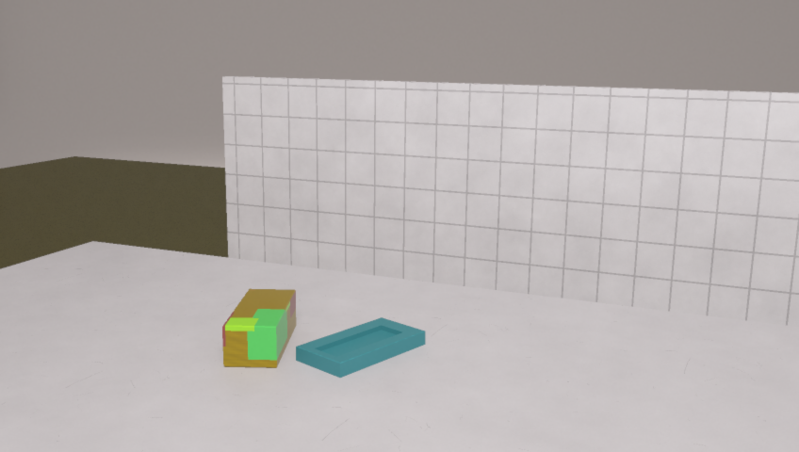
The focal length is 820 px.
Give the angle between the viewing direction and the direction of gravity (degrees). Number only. 78
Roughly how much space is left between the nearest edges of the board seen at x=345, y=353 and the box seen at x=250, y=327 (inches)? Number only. 0.5
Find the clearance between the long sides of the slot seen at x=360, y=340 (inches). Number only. 1.0
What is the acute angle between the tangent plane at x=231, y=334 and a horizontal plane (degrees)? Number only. 90
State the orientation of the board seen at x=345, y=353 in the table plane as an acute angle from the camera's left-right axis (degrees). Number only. 48
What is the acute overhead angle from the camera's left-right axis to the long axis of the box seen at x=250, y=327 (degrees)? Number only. 88
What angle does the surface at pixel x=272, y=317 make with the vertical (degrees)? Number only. 90
